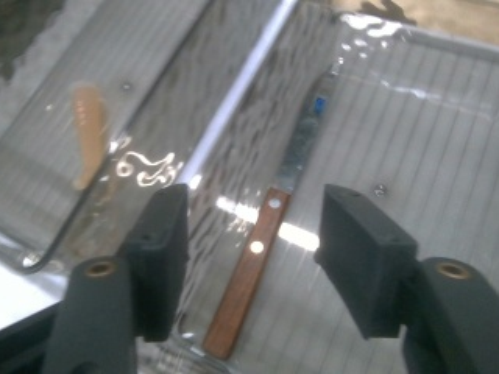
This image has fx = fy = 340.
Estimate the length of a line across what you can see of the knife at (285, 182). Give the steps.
Actual size ≈ 19.8 cm
Edges: (213, 356), (331, 72)
Apparent size = √((331 - 213)² + (356 - 72)²) = 308 px
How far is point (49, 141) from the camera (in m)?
0.255
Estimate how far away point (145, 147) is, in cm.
17.6
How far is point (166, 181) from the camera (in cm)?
21.1
